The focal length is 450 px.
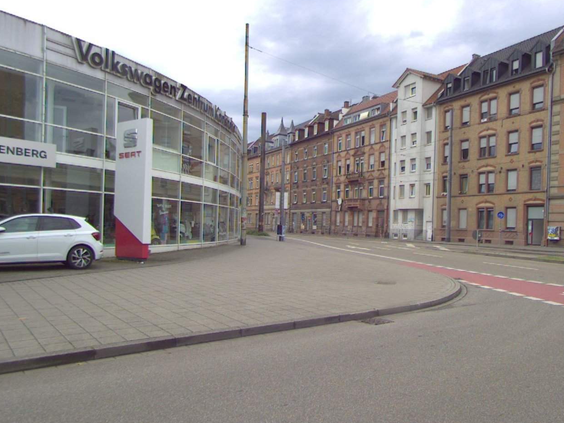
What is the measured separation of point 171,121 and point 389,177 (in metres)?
38.4

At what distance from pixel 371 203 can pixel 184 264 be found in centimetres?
4600

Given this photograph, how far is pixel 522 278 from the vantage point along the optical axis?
13253 mm

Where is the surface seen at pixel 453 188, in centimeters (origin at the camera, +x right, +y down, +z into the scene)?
(1748, -225, 4567)

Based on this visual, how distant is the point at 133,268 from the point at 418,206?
43.9m

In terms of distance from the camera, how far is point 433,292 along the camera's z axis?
9.85 m

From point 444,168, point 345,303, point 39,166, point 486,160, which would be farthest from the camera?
point 444,168

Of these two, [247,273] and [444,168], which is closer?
[247,273]

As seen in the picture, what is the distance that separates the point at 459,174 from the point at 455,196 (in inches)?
84.3

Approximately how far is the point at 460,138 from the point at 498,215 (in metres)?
8.83

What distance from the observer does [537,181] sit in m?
37.7

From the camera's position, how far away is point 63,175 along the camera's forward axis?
1630 centimetres

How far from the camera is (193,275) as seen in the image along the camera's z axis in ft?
35.9

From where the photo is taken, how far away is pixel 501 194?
40646mm

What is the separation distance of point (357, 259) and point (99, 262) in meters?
9.56

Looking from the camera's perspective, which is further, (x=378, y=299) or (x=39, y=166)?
(x=39, y=166)

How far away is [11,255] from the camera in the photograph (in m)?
11.0

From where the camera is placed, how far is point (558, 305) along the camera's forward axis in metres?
8.88

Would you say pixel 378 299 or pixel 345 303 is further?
pixel 378 299

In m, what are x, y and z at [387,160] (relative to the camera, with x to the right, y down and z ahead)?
(12.92, -5.98, 54.77)

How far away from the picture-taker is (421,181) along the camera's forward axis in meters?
49.7

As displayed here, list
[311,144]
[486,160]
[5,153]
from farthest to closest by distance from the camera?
[311,144], [486,160], [5,153]

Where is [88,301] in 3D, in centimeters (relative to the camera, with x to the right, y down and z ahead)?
(-319, 144, 734)
